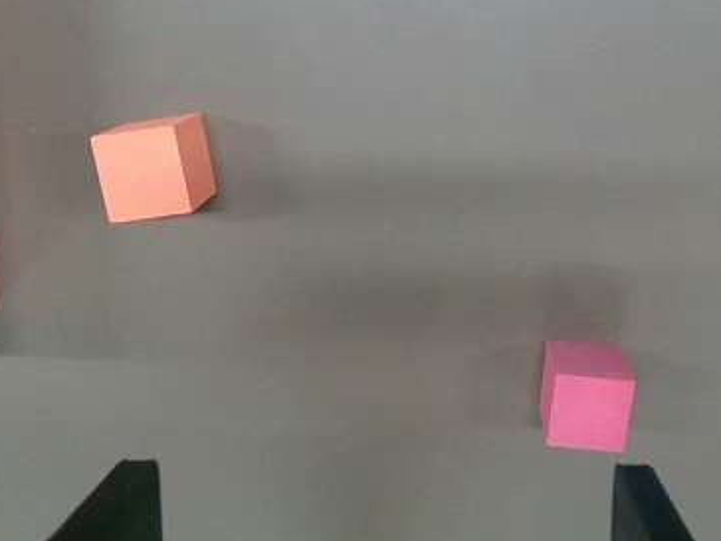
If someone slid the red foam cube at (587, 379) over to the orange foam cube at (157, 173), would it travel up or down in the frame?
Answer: up
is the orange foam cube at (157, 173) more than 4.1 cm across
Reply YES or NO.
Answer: YES
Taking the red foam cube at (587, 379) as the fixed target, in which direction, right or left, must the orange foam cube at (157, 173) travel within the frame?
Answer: right
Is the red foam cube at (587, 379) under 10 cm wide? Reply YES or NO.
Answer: YES
